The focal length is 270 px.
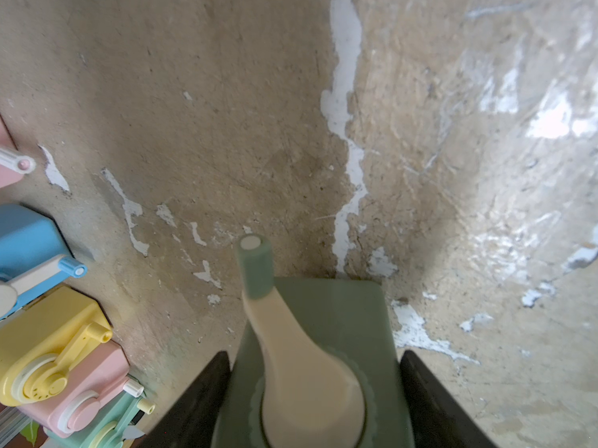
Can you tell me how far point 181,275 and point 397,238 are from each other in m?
0.153

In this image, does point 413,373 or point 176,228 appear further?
point 176,228

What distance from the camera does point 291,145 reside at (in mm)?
107

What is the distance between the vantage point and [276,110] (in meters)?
0.103

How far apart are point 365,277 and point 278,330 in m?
0.057

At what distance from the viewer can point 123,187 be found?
17.1cm

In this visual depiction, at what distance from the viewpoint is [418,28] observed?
7.1cm

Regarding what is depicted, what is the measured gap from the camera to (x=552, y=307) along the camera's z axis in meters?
0.094

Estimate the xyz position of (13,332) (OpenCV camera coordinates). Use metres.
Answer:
(-0.249, 0.089, 0.257)

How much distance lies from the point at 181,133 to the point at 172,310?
0.154 meters

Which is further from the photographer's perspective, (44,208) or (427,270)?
(44,208)

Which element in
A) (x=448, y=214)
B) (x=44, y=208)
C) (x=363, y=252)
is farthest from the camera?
(x=44, y=208)

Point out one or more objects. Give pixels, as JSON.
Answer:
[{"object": "cream crank", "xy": [294, 353]}, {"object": "green pencil sharpener", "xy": [336, 323]}]

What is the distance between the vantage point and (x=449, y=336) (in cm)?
12.2

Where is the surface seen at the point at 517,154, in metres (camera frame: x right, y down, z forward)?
(0.066, -0.020, 0.076)

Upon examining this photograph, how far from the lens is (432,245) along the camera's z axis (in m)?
0.102

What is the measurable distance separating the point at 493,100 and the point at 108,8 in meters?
0.147

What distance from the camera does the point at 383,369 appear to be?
0.085m
